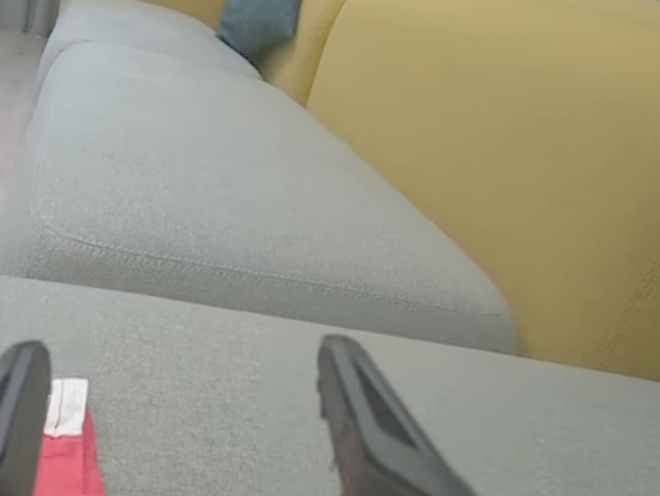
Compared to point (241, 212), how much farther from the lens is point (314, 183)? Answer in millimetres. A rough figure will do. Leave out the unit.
162
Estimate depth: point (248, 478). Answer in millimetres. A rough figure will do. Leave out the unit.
310
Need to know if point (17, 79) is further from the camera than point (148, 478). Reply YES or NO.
YES
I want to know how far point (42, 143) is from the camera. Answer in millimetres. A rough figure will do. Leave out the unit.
823
